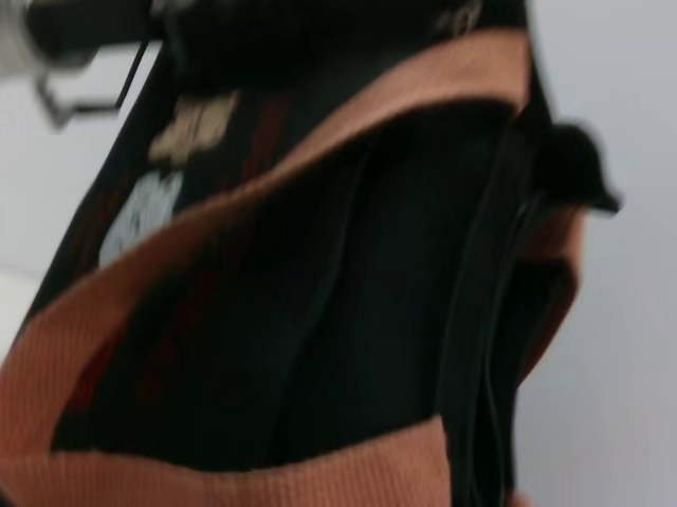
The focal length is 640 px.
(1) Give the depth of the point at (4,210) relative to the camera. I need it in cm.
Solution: 81.8 centimetres.
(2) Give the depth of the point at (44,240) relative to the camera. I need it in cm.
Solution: 86.8 centimetres.
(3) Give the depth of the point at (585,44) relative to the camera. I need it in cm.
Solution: 61.1 centimetres.
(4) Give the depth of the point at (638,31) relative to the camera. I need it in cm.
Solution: 60.2 centimetres.
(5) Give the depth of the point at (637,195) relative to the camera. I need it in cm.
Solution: 55.8 centimetres.
